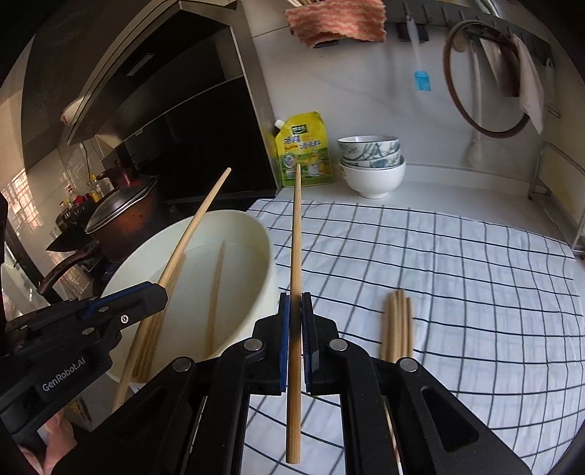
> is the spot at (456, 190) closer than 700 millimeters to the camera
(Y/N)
Y
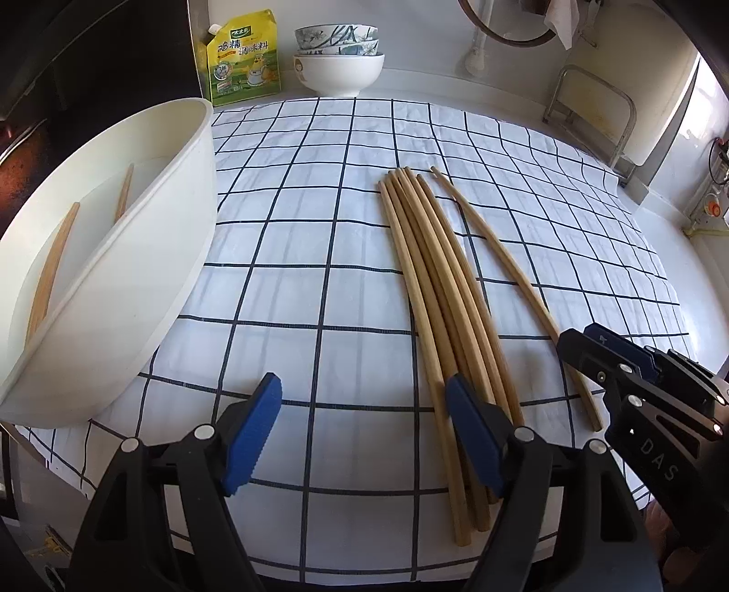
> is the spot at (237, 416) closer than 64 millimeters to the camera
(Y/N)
N
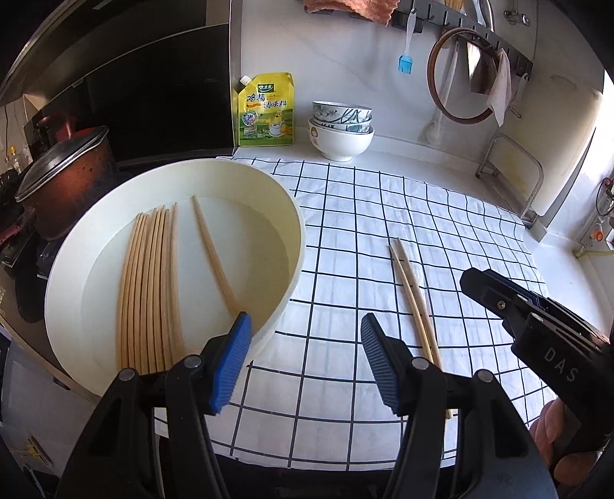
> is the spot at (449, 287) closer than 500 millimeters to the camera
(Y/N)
Y
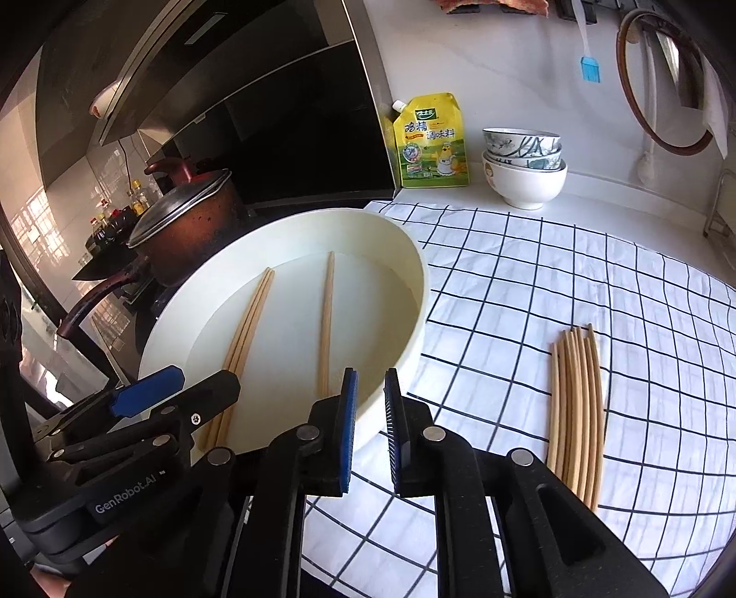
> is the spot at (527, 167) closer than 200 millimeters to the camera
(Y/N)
N
